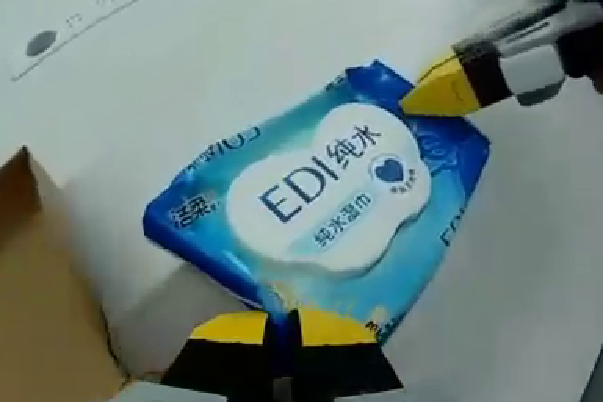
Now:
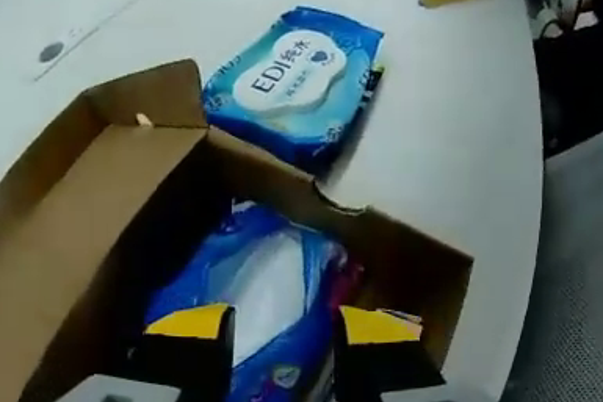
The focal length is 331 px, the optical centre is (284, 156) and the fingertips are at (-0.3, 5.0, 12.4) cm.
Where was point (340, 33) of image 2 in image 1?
[429, 129]
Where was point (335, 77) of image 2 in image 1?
[406, 221]
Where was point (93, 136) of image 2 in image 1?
[33, 211]
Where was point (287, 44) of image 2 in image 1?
[342, 126]
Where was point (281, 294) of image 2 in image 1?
out of view
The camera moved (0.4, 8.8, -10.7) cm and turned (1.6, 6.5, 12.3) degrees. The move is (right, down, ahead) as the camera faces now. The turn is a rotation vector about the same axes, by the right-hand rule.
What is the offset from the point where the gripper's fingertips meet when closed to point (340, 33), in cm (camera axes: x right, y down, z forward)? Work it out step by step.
In image 1: (429, 129)
Lens distortion: small
With the camera's turn undone = (429, 129) rotated by (-1.6, -6.5, -12.3) degrees = (379, 114)
Shift in y = 114 - 33 = 81 px
Pixels from centre = 114 - 156 = -42 px
Depth = (focal length · move down - pixels from centre · move ahead) / shift = (331 · 8.8 - (-42) · (-10.7)) / 81 = (2912.8 - 449.4) / 81 = 2463.4 / 81 = 30.4 cm
Right of the camera ≈ 5.5 cm
Down from the camera ≈ -12.0 cm
From the fingertips = (right, down, depth) - fingertips = (5.5, -12.0, 30.4) - (-0.3, 5.0, 12.4) = (5.8, -17.0, 18.0) cm
Is that point where the fingertips would close? no
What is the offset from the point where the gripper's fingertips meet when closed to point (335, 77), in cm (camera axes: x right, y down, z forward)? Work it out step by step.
In image 1: (406, 221)
Lens distortion: small
With the camera's turn undone = (406, 221) rotated by (-1.6, -6.5, -12.3) degrees = (377, 205)
Shift in y = 205 - 77 = 128 px
Pixels from centre = 205 - 156 = 49 px
Depth = (focal length · move down - pixels from centre · move ahead) / shift = (331 · 8.8 - 49 · (-10.7)) / 128 = (2912.8 - (-524.3)) / 128 = 3437.1 / 128 = 26.9 cm
Right of the camera ≈ 4.3 cm
Down from the camera ≈ -6.6 cm
From the fingertips = (right, down, depth) - fingertips = (4.3, -6.6, 26.9) - (-0.3, 5.0, 12.4) = (4.6, -11.6, 14.5) cm
Is that point where the fingertips would close? no
